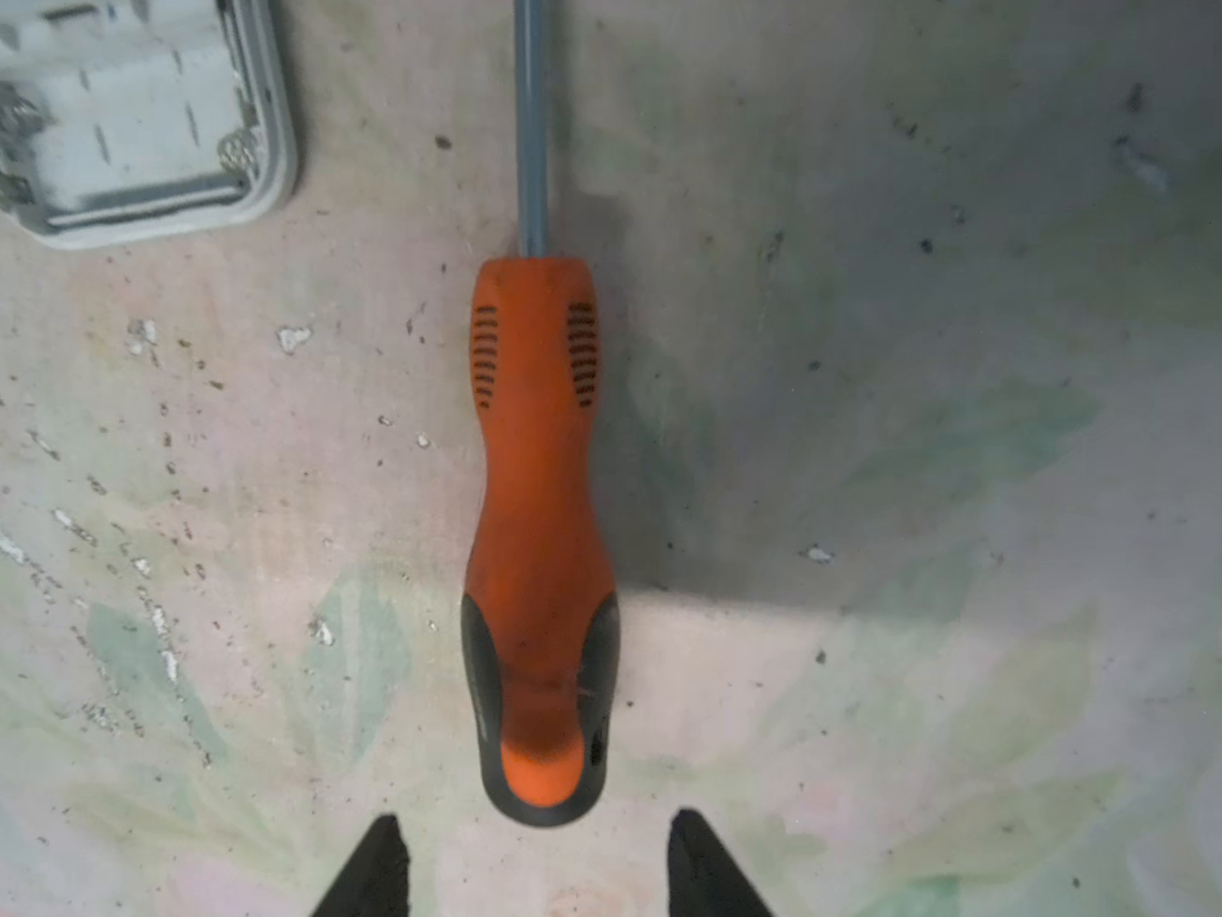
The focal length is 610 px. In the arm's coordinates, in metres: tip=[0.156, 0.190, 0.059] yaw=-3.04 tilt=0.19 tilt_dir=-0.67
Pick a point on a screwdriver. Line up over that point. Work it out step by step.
Screwdriver: pixel (542, 595)
Where the gripper would land: (535, 769)
Error right in the picture ≈ 0.000 m
Error up in the picture ≈ 0.029 m
Picture right, in the arm's axes = (cos(yaw), sin(yaw)) = (cos(-3.04), sin(-3.04)) = (-0.995, -0.101)
Picture up, in the arm's axes = (-sin(yaw), cos(yaw)) = (0.101, -0.995)
Move = error right × picture right + error up × picture up = 0.000 × (-0.995, -0.101) + 0.029 × (0.101, -0.995) = (0.003, -0.029) m
Target = tip + move = (0.156, 0.190) + (0.003, -0.029) = (0.159, 0.161) m
Length of the move = √(0.003² + (-0.029)²) = 0.029 m
Lined up before moving (within 0.02 m)? 0.029 ≥ 0.02, so no
